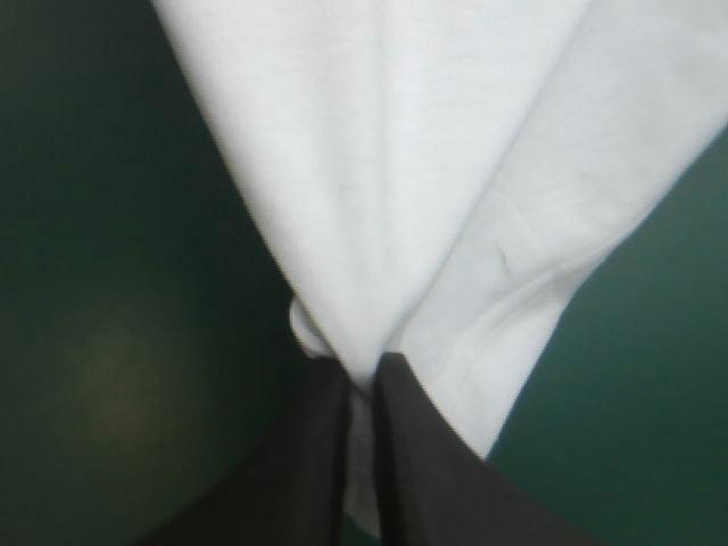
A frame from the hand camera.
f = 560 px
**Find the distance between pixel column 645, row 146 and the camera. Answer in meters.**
Looks like 0.175 meters.

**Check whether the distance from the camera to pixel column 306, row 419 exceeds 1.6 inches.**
Yes.

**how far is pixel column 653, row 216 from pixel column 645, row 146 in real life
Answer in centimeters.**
2.3 centimeters or so.

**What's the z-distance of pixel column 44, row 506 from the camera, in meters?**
Roughly 0.179 meters from the viewpoint.

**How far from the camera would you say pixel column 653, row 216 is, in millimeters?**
Close to 180 millimeters.

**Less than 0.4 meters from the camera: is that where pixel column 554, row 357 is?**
Yes.

